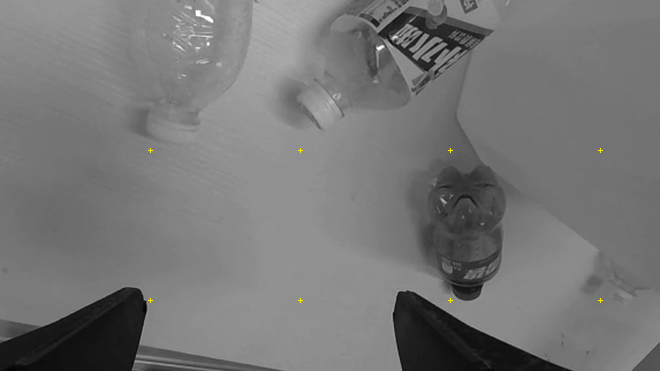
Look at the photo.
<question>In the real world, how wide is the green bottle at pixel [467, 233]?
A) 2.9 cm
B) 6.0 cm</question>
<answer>B)</answer>
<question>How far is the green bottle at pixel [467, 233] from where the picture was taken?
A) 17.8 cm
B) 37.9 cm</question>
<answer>B)</answer>
